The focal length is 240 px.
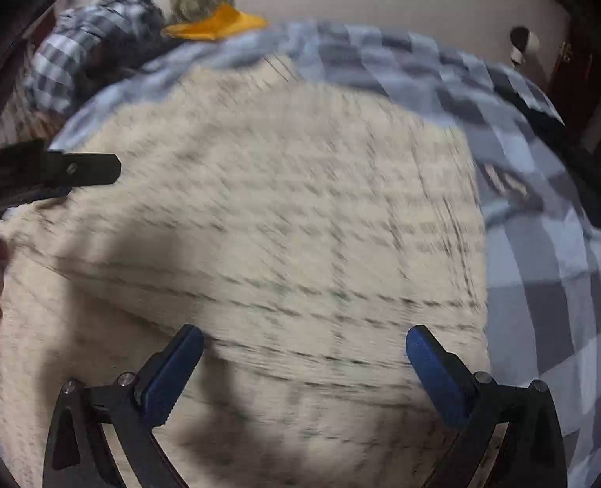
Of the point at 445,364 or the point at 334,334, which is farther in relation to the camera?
the point at 334,334

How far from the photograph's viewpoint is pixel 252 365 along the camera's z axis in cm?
11.8

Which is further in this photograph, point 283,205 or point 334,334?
point 283,205

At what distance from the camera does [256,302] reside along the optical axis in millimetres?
135

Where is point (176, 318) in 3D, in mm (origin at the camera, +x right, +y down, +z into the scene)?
(-78, 46, 132)

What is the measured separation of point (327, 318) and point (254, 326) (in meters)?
0.041

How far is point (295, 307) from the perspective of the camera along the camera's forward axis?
131mm

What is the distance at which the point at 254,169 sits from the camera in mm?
180

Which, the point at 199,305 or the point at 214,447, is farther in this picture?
the point at 199,305

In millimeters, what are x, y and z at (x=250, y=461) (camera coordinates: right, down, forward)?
(-27, 113, 85)

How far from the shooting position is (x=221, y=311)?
0.134m

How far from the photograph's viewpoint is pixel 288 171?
17.8 centimetres

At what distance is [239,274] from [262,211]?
0.046 m

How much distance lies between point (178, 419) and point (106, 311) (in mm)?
99

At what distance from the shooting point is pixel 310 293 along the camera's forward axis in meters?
0.133

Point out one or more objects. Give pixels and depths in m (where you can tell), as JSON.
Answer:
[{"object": "blanket", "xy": [539, 265]}, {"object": "sweater", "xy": [264, 226], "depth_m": 0.157}, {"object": "checked garment", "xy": [92, 42]}]

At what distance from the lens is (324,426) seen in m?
0.097

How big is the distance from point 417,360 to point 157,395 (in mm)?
108
